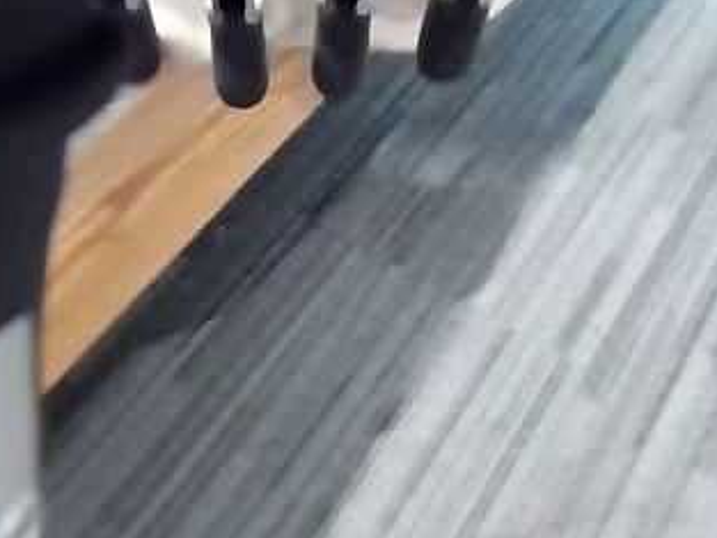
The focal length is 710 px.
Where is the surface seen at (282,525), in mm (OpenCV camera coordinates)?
(-55, 184, 531)

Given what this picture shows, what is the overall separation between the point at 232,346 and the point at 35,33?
559 mm

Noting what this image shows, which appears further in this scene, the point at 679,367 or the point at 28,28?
the point at 679,367

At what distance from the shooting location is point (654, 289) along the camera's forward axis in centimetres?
60.4

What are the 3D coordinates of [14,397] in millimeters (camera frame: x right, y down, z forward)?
(-38, 14, 78)

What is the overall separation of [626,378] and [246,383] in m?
0.296

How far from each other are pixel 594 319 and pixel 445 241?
13.9 cm

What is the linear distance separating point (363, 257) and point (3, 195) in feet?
1.901

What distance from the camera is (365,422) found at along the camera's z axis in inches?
22.16

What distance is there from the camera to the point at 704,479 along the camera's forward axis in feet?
1.722

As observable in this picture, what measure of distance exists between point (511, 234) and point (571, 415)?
166 mm

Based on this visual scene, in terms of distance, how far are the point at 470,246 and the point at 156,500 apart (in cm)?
33.0

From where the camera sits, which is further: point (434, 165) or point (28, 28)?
point (434, 165)

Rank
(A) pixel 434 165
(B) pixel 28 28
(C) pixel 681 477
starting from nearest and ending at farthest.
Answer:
(B) pixel 28 28 → (C) pixel 681 477 → (A) pixel 434 165

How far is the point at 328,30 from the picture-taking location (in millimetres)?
170

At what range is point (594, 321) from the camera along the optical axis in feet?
1.944

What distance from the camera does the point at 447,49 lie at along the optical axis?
6.48 inches

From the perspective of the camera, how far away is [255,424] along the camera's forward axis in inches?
22.40

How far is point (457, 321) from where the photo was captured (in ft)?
1.973

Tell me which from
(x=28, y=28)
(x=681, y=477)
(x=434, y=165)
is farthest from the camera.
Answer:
(x=434, y=165)

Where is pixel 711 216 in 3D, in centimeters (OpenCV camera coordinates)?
(30.4, -4.7, 63.6)

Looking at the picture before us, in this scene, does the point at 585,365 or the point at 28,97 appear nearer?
the point at 28,97

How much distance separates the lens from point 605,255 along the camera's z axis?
62.4 cm
